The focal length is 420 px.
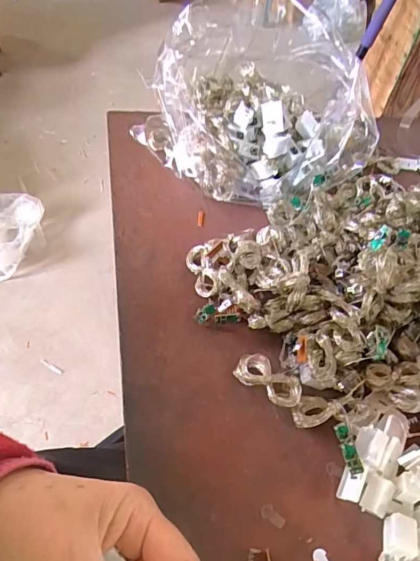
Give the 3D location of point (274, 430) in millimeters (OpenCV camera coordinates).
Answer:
(50, 118, 318)

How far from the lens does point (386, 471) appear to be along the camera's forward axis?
0.291 meters

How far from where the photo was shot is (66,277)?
52.49 inches

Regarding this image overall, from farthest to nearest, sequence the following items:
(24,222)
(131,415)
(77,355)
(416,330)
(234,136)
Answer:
(24,222), (77,355), (234,136), (416,330), (131,415)

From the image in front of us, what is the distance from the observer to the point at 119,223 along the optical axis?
451 mm

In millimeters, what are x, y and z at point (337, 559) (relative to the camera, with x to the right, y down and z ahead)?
(86, 187, 262)

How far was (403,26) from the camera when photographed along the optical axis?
45.80 inches

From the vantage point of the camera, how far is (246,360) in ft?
1.143

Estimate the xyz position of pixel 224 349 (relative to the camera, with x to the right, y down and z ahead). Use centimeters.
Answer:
(1.3, 6.1, 36.0)

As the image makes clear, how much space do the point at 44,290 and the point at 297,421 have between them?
1.123m

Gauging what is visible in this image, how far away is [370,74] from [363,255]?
1089 millimetres

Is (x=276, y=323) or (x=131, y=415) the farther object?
(x=276, y=323)

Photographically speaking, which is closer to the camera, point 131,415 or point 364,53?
point 131,415

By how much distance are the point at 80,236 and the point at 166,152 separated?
3.352 feet

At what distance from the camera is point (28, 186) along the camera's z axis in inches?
67.58

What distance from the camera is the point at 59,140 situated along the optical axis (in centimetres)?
181.4

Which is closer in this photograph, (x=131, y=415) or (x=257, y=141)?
(x=131, y=415)

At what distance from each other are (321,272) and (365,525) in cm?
22.3

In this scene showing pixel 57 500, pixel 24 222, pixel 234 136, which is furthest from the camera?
pixel 24 222

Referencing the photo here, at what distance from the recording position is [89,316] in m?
1.241

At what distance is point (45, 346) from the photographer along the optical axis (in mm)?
1168

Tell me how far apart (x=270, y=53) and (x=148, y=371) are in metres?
0.372

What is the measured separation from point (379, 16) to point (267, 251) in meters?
1.021
